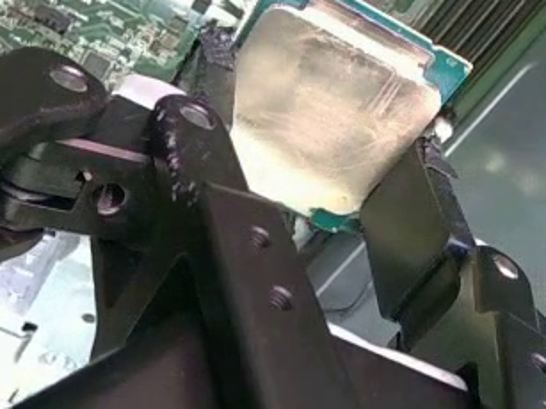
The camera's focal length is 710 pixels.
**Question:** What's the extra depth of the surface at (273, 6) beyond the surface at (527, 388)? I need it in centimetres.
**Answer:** 4.4 cm

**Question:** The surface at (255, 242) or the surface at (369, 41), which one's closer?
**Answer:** the surface at (255, 242)

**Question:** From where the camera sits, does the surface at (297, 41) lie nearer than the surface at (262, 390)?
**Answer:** nope

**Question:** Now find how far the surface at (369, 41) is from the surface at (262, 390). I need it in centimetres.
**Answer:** 9.0 cm

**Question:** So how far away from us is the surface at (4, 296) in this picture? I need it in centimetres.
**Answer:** 31.3 cm

